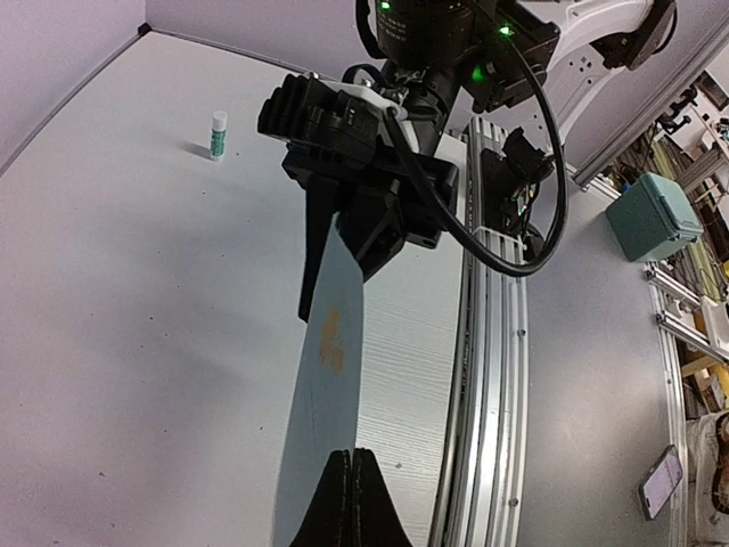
> What's the distance to point (518,181) from the camera position? A rough figure will do. Don't use digits.
Sixty-one centimetres.
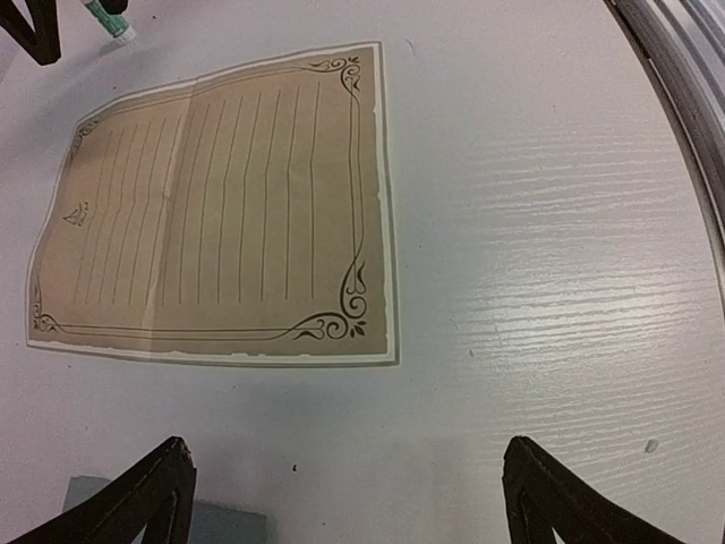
> What's the distance to point (179,169) from the camera position? A rough figure will do. Don't use digits.
Twenty-one centimetres.
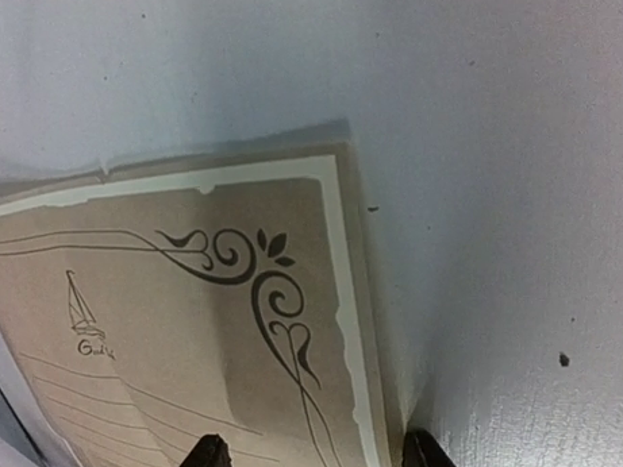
> What's the distance to point (50,23) from the camera position? A rough figure will do. Don't use digits.
Nine centimetres.
